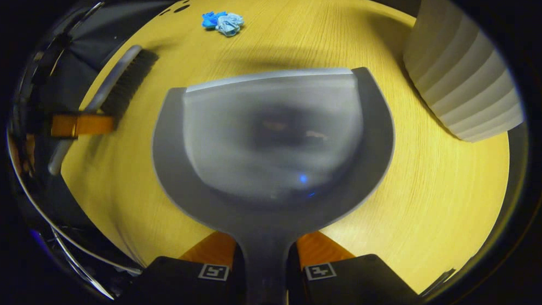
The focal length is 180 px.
> Of pixel [395, 233] and pixel [149, 136], which lies nearer to the camera?
pixel [395, 233]
> Need depth of pixel [386, 193] from the camera. Report lengths in meters.
0.124
> What's the z-distance of pixel [194, 79] from the camera (meters)?
0.178
> Straight-line distance, pixel [218, 154] to pixel [209, 72] (meters)?
0.114
> Looking at this photo, what's the depth of pixel [218, 154] (meters)?
0.156
